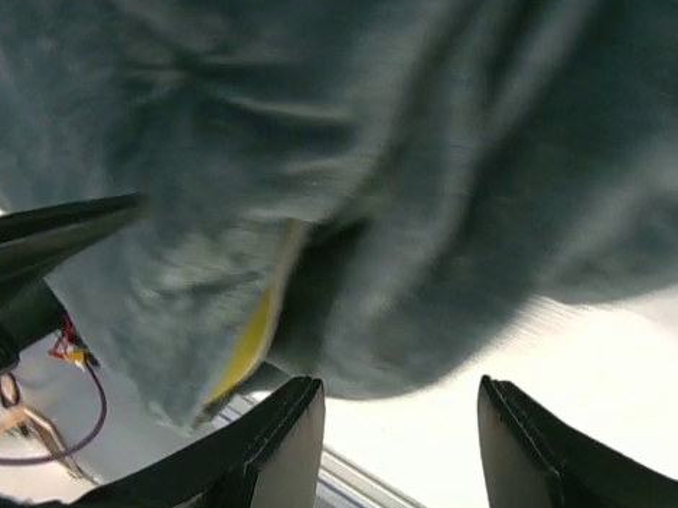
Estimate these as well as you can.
If the pillowcase at pixel [520, 139] were pushed sideways toward the image's middle, would it go left or right?
Answer: left
If the gripper moved left, as seen from its wrist camera, would that carry it toward the pillowcase at pixel [520, 139]?
Answer: no
